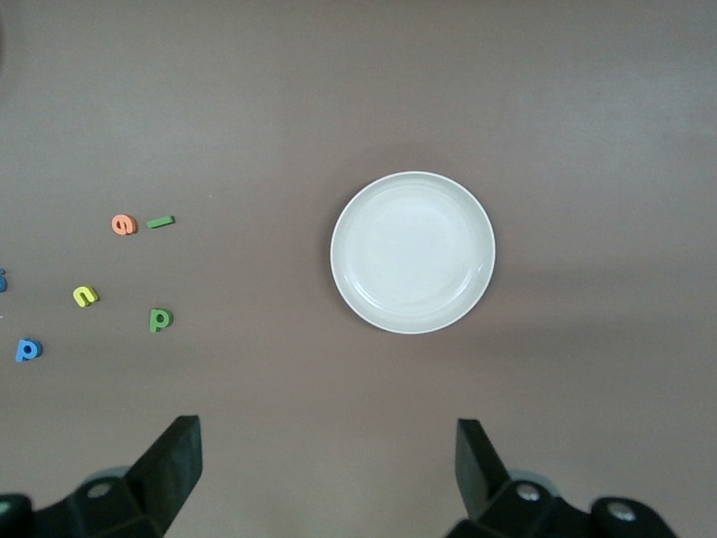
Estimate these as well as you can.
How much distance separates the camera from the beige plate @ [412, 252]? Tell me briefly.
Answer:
Depth: 54.0 cm.
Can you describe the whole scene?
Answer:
A round white plate sits on a plain grey-brown surface, with several small letter-shaped pieces in orange, green, yellow and blue scattered to its left. Two dark gripper fingers reach in from the bottom edge of the photo.
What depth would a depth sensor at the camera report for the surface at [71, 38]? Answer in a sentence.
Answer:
That's 50.2 cm.
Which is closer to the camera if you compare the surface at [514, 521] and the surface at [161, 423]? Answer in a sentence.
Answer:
It looks like the surface at [514, 521] is nearer.
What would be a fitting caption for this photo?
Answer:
An empty plate and colourful letter-shaped pieces lie on a plain surface in front of a robot gripper.
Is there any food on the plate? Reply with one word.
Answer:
No
